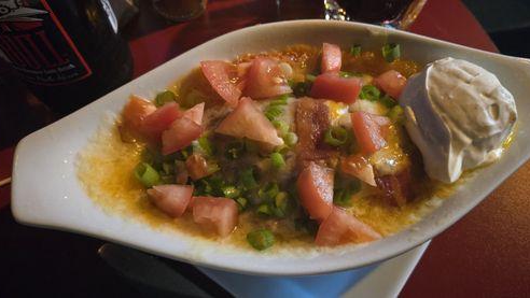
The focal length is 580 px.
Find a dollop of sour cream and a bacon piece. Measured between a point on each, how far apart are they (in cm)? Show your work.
Dollop of sour cream: pixel (457, 116), depth ≈ 28.0 cm
Bacon piece: pixel (311, 130), depth ≈ 29.9 cm
Gap across the image ≈ 7.0 cm
Depth gap = 29.9 − 28.0 = 1.9 cm
Distance = √(gap across the image² + depth gap²) = √(7.0² + 1.9²) = 7.3 cm
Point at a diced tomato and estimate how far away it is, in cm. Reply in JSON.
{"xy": [249, 124], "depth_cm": 29.0}
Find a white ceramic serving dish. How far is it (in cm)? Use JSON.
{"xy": [72, 132], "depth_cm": 28.6}
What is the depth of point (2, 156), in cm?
35.4
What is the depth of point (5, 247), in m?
0.322
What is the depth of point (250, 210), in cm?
29.7
